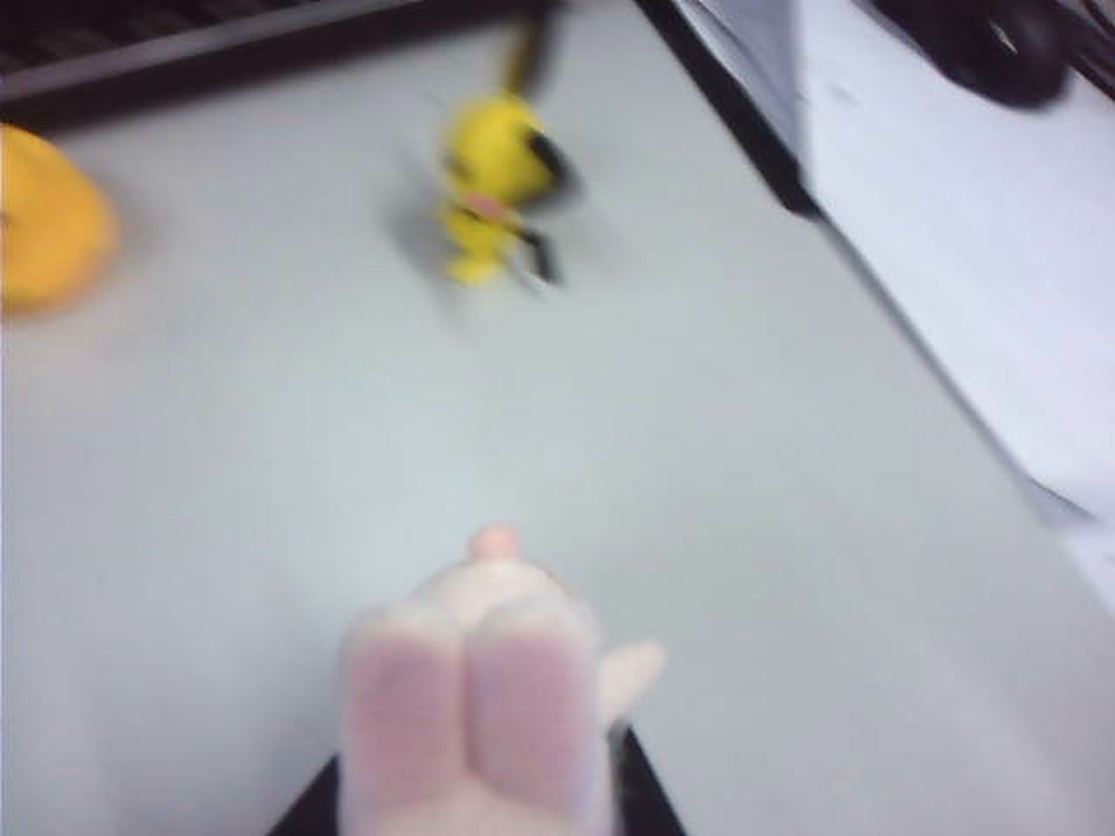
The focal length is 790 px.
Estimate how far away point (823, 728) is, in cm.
17.4
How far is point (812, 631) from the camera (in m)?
0.188
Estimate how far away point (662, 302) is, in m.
0.246
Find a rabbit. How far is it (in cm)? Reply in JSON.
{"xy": [479, 688], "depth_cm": 8.3}
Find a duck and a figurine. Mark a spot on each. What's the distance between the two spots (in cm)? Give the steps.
Duck: pixel (44, 235), depth ~ 18.4 cm
Figurine: pixel (497, 192), depth ~ 20.4 cm
Gap across the image ~ 10.4 cm
Depth gap = 20.4 - 18.4 = 2.0 cm
Total distance = sqrt(gap across the image**2 + depth gap**2) = sqrt(10.4**2 + 2.0**2) = 10.6 cm
